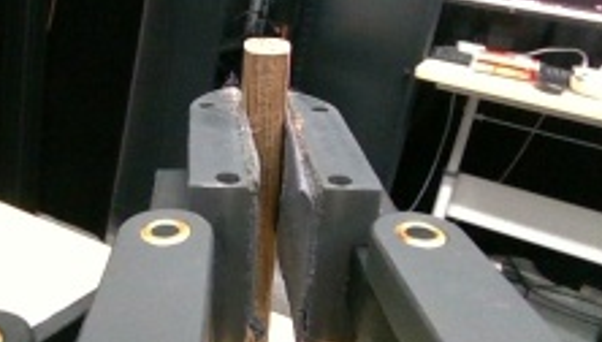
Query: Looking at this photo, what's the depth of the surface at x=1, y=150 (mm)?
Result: 1477 mm
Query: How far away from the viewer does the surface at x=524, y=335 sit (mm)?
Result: 61 mm
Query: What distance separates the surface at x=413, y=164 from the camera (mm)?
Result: 2120 mm
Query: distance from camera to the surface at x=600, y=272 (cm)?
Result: 215.5 cm
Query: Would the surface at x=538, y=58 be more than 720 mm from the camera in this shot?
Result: yep
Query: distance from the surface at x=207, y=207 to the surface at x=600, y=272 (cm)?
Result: 232.3 cm
